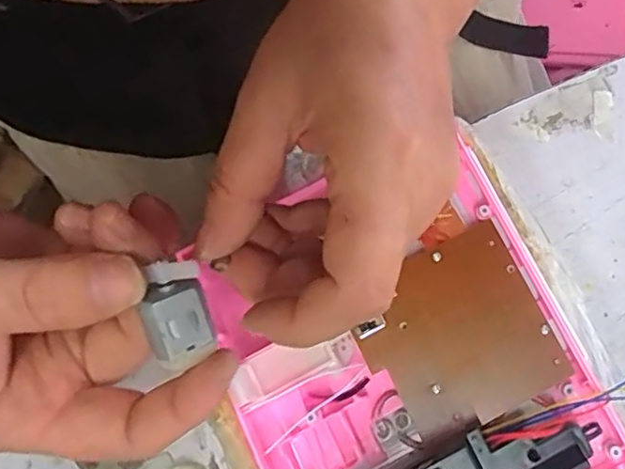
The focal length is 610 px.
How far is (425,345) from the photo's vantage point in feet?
0.827

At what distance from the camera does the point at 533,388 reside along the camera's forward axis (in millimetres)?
238

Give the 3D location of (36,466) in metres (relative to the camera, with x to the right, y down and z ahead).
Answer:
(-0.119, 0.105, 0.321)

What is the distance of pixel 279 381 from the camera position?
0.855ft

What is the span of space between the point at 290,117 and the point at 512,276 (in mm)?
118

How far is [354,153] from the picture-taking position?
0.171m

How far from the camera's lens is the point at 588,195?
28.2 cm

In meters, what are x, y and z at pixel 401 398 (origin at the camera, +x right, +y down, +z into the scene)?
(0.038, 0.066, 0.250)

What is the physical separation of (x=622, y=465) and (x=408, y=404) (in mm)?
87

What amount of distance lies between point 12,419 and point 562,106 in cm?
26.1

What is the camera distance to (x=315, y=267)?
0.207m

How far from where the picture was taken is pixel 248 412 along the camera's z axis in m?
0.262

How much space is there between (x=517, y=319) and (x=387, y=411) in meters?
0.066

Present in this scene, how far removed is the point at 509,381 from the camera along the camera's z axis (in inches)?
9.49

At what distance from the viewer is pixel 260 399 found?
259mm

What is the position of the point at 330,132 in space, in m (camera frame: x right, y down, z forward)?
(0.007, -0.030, 0.176)
